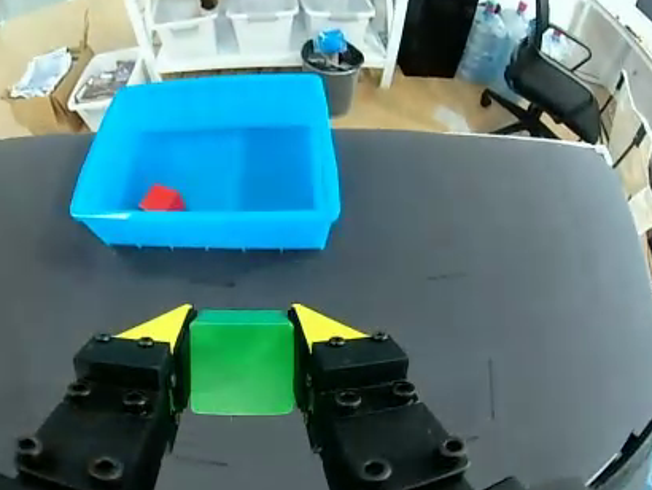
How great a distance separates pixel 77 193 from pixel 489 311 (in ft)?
1.29

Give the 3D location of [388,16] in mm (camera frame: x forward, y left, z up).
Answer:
(1192, -321, 950)

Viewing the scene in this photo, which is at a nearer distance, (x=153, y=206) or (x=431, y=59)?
(x=153, y=206)

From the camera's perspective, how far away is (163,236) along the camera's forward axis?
265 mm

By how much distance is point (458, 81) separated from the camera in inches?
61.10

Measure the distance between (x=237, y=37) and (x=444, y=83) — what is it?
1.06 m

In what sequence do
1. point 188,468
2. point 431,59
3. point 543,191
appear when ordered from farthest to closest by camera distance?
1. point 431,59
2. point 543,191
3. point 188,468

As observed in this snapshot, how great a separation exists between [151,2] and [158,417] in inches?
64.17

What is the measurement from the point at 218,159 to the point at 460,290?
28.1 centimetres

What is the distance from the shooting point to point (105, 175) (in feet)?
0.90

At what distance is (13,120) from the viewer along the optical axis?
1153mm

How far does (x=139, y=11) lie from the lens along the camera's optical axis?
0.95 m

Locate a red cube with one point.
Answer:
(159, 198)

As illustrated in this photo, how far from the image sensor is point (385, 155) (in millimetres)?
364

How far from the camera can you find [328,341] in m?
0.10

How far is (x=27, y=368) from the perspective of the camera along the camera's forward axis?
21.7 centimetres

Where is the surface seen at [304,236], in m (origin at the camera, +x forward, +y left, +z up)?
(0.278, 0.018, 0.007)

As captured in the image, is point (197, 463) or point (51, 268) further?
point (51, 268)
